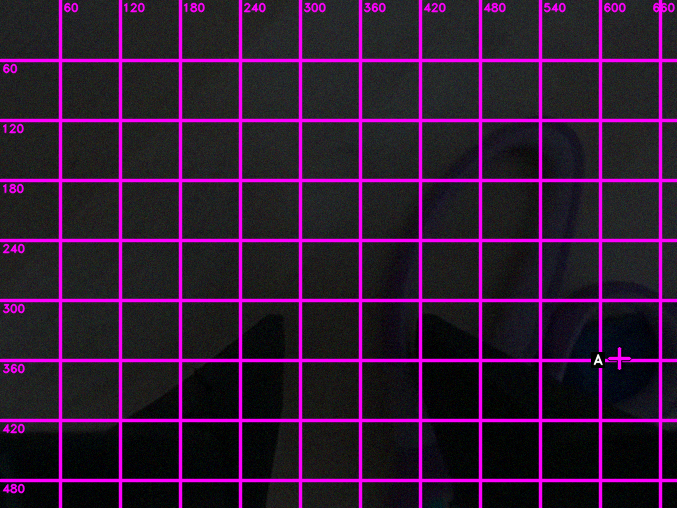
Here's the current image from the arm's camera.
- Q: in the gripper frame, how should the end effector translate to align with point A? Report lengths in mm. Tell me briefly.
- Go 64 mm to the right and 4 mm down.
